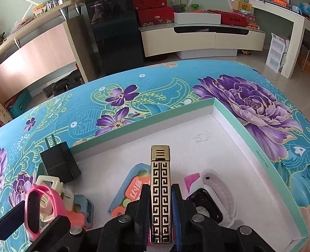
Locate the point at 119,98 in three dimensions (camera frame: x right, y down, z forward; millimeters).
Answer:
(-68, -54, 295)

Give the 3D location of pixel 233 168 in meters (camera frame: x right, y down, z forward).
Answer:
(0.097, 0.050, 0.172)

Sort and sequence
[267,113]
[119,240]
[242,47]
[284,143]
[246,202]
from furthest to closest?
[242,47], [267,113], [284,143], [246,202], [119,240]

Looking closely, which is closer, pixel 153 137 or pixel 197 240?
pixel 197 240

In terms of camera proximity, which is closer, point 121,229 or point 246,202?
point 121,229

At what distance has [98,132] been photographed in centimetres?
24.7

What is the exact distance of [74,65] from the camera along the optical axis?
133.5 centimetres

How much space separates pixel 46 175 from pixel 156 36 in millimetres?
1202

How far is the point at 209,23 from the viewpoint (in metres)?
1.11

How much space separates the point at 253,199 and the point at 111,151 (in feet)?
0.65

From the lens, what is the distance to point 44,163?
165mm

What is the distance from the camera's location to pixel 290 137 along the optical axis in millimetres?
183

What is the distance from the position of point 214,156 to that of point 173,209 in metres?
0.12

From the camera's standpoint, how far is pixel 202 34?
3.708 feet

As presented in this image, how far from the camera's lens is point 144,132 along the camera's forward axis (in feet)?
0.73

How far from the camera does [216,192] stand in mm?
124

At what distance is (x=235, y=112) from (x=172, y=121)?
0.11 meters

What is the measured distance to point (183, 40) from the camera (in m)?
1.15

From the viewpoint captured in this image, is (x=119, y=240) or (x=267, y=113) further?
(x=267, y=113)

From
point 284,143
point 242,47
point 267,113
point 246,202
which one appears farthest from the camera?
point 242,47

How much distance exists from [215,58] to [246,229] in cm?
157.5

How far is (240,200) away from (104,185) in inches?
6.56

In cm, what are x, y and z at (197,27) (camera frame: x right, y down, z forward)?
(34.5, -85.3, 110.1)
